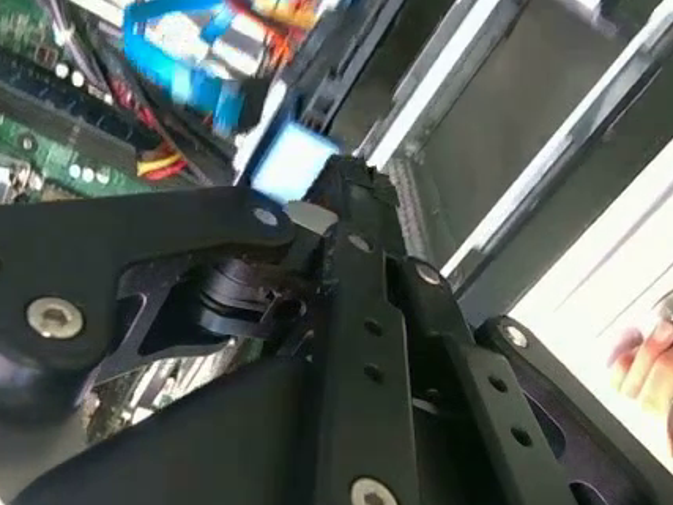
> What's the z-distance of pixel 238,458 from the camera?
7.0 centimeters.
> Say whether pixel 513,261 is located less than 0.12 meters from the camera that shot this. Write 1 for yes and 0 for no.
0
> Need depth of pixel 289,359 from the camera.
8.8 centimeters.
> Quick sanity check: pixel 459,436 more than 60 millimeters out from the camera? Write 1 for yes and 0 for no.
1
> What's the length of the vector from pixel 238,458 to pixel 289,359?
2.1 centimeters.
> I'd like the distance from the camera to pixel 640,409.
41.9 centimeters.
